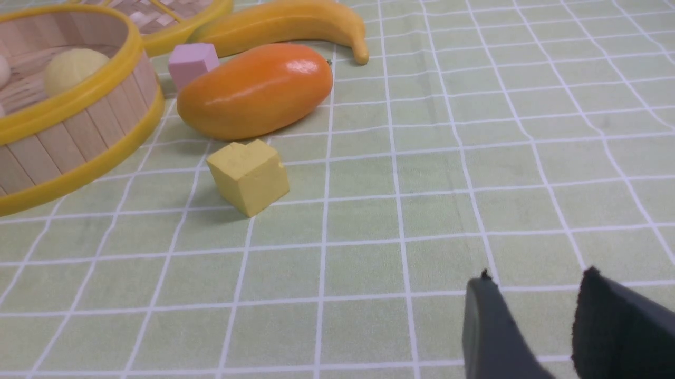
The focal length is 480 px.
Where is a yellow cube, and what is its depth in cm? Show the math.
Position in the image: (247, 169)
Opposite edges: (232, 143), (267, 206)
Size in pixels = √((267 - 232)² + (206 - 143)²) = 72 px
Actual size ≈ 4.9 cm
Distance = focal length · actual size / size in pixels = 480 · 4.9 / 72 = 32.7 cm
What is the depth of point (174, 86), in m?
0.459
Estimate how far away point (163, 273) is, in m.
0.293
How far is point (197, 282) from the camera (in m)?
0.286
